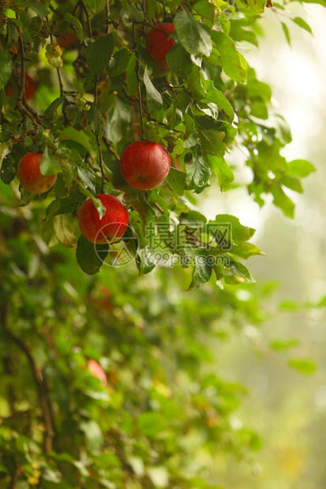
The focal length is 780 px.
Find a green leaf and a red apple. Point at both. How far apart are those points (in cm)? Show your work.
Green leaf: at (230, 57), depth ≈ 110.5 cm
Red apple: at (144, 164), depth ≈ 109.5 cm
Difference across the image ≈ 19.5 cm
Depth difference = 110.5 - 109.5 = 1.0 cm
Straight-line distance = √(difference across the image² + depth difference²) = √(19.5² + 1.0²) = 19.5 cm
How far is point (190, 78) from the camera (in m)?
1.076
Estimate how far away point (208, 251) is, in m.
1.224
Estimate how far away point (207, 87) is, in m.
1.105
